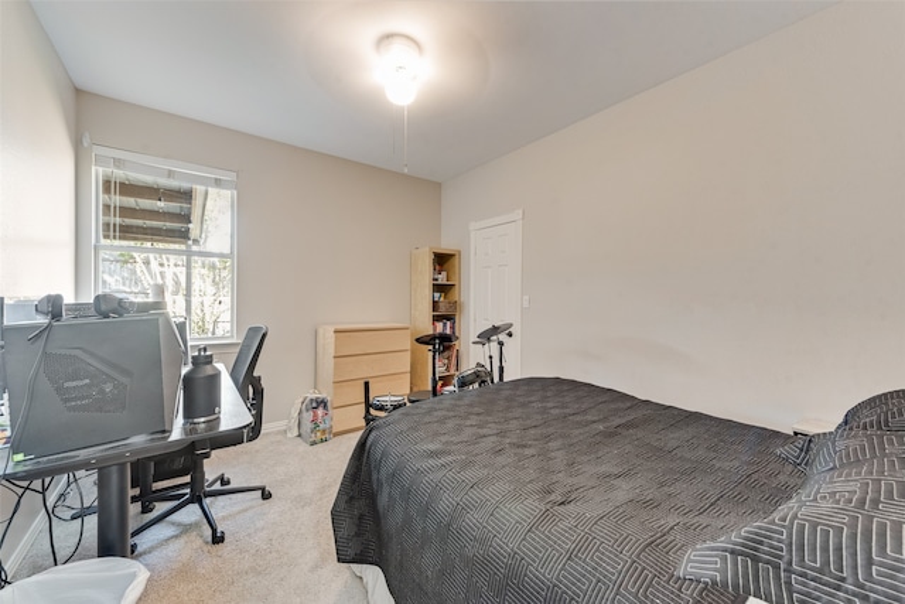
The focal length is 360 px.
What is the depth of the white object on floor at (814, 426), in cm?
176.6
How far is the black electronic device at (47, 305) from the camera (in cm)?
114.3
